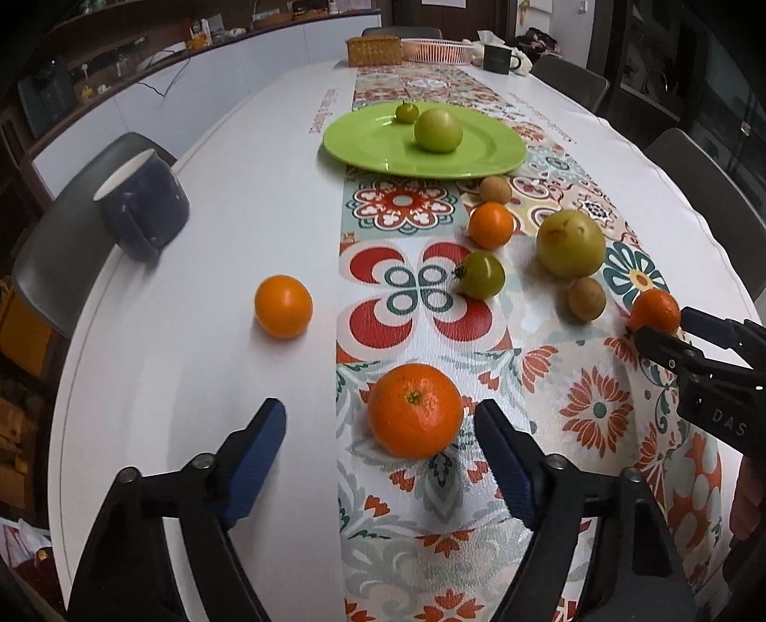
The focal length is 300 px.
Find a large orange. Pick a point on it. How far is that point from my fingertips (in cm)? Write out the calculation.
Where the fingertips would meet: at (379, 401), depth ≈ 13.1 cm
Large orange: at (414, 410), depth ≈ 10.8 cm
Forward = object depth - fingertip depth = 10.8 - 13.1 = -2.3 cm
Right of the fingertips ≈ 1.3 cm
Down from the fingertips ≈ -0.2 cm
Distance = √(forward² + right² + down²) = √((-2.3)² + 1.3² + (-0.2)²) = 2.6 cm
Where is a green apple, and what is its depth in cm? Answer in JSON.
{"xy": [438, 130], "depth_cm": 23.2}
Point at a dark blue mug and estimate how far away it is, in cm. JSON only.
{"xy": [141, 206], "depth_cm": 17.8}
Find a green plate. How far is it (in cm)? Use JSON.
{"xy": [378, 144], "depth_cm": 27.3}
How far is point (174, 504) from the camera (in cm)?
5.2
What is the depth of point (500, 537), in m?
0.104
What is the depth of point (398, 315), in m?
0.169
